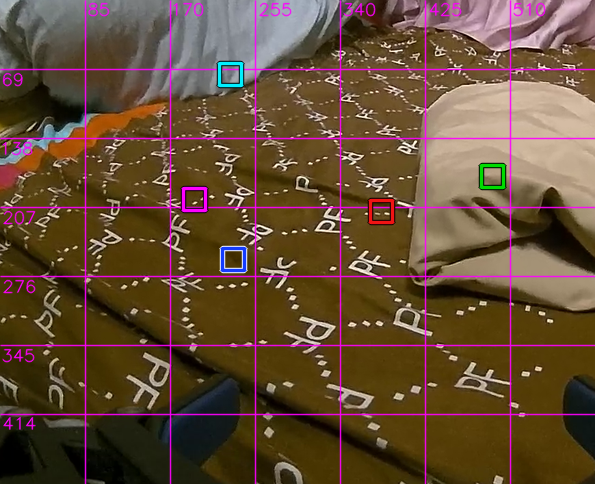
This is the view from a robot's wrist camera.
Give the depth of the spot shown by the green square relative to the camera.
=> 28.5 cm
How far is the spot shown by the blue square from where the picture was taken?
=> 37.7 cm
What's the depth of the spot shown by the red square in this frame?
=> 42.6 cm
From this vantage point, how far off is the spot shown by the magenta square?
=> 47.8 cm
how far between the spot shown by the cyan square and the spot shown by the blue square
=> 51.9 cm
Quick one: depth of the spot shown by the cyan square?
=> 80.4 cm
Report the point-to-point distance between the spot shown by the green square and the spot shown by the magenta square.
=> 28.8 cm
